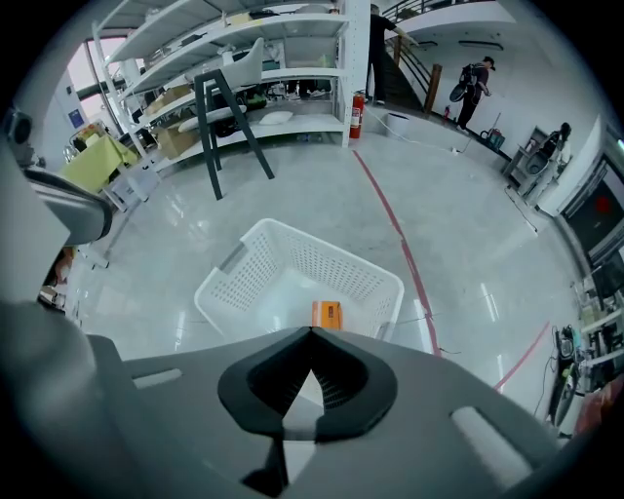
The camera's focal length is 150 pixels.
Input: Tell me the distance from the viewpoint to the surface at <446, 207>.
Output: 68.9 cm
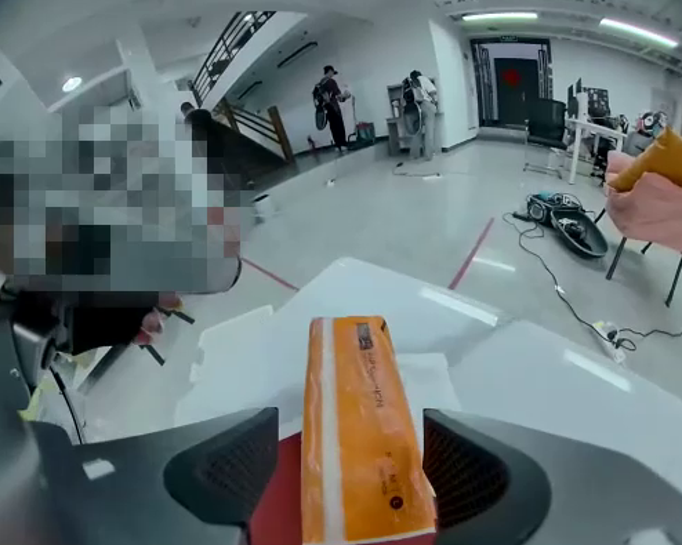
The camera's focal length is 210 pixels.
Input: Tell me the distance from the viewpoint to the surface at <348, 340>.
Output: 15.5 cm
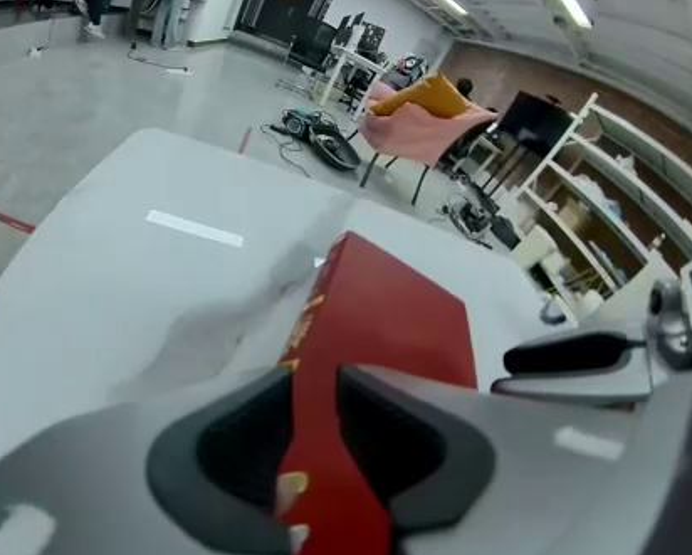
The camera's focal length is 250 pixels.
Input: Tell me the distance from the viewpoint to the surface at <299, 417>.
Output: 14.1 cm
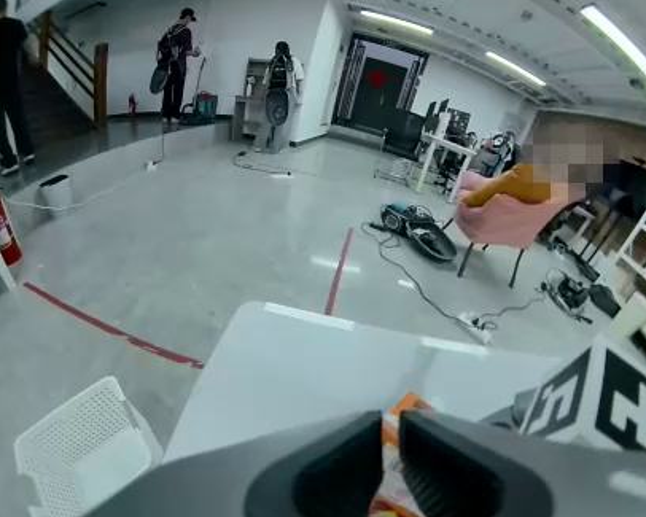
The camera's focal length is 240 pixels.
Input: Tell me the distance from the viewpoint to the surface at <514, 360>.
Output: 36.4 cm
